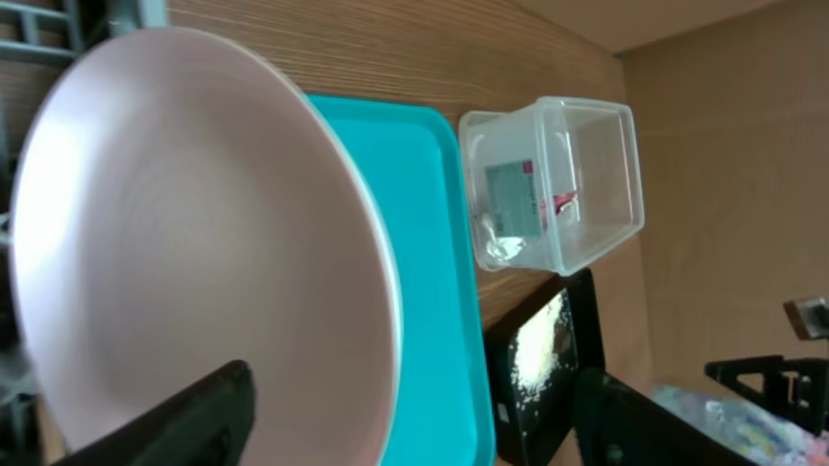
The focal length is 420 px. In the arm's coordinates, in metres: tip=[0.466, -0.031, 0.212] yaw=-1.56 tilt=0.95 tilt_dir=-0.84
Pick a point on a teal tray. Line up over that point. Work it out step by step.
Teal tray: at (398, 140)
Spot straight below the gripper: (266, 346)
Error right in the image ≈ 0.203 m
Error up in the image ≈ 0.156 m
Image right, in the arm's axes = (cos(yaw), sin(yaw)) = (cos(-1.56), sin(-1.56)) = (0.011, -1.000)
Image up, in the arm's axes = (-sin(yaw), cos(yaw)) = (1.000, 0.011)
Move = error right * image right + error up * image up = 0.203 * (0.011, -1.000) + 0.156 * (1.000, 0.011) = (0.158, -0.201) m
Target = tip + move = (0.466, -0.031) + (0.158, -0.201) = (0.624, -0.232) m
Distance to move = sqrt(0.158^2 + (-0.201)^2) = 0.256 m
Lined up already (within 0.02 m)? 0.256 >= 0.02, so no
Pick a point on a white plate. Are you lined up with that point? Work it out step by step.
White plate: at (202, 253)
Spot straight below the gripper: (266, 346)
Error right in the image ≈ -0.013 m
Error up in the image ≈ 0.032 m
Image right, in the arm's axes = (cos(yaw), sin(yaw)) = (cos(-1.56), sin(-1.56)) = (0.011, -1.000)
Image up, in the arm's axes = (-sin(yaw), cos(yaw)) = (1.000, 0.011)
Move = error right * image right + error up * image up = -0.013 * (0.011, -1.000) + 0.032 * (1.000, 0.011) = (0.032, 0.013) m
Target = tip + move = (0.466, -0.031) + (0.032, 0.013) = (0.498, -0.018) m
Distance to move = sqrt(0.032^2 + 0.013^2) = 0.035 m
Lined up (within 0.02 m)? 0.035 >= 0.02, so no
